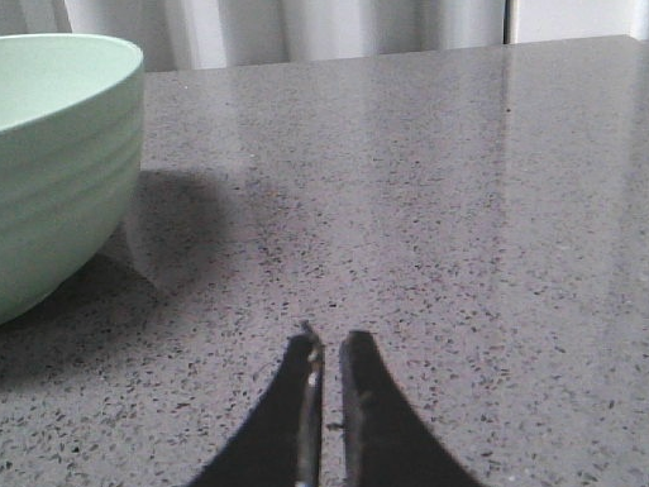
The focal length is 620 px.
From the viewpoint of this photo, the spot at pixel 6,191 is 206 millimeters away.
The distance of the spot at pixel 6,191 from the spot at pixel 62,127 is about 28 millimeters.
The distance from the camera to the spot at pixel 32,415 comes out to 222 millimeters.
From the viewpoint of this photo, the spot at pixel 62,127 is 211 millimeters away.
